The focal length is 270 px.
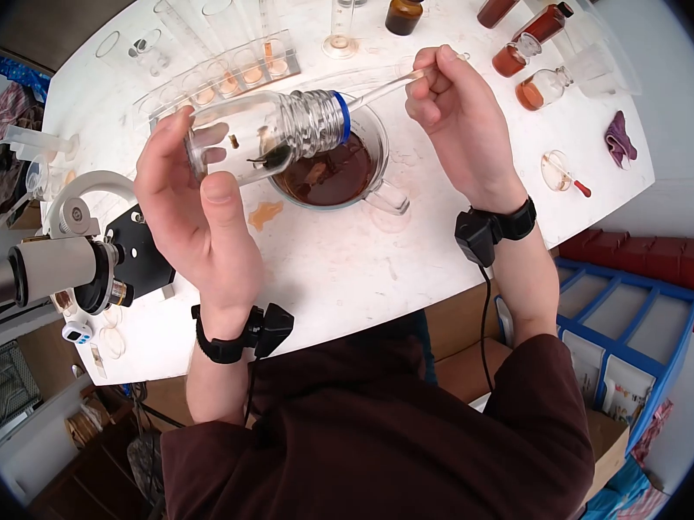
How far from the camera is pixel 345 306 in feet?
1.075

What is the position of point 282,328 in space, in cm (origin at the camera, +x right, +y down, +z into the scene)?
(-6.3, 6.8, 25.2)

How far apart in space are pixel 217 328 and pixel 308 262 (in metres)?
0.141

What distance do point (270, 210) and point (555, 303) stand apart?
0.400 meters

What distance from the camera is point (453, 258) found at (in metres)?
0.332

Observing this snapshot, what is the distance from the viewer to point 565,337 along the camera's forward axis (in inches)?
26.26

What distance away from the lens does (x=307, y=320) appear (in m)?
0.328

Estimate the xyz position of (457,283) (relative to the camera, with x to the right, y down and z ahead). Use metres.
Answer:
(0.149, 0.032, 0.338)

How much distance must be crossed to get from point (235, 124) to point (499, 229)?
254 millimetres

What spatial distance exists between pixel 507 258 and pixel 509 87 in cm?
28.5

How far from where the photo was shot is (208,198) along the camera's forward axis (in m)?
0.122

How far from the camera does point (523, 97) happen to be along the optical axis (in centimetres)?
28.9

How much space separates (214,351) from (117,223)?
0.181 meters

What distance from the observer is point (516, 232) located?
0.226 metres

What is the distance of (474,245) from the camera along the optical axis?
0.229 meters

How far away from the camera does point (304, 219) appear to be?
12.14 inches

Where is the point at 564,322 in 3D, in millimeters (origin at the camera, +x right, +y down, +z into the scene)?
(796, 236, 714)

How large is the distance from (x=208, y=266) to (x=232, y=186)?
0.202 feet
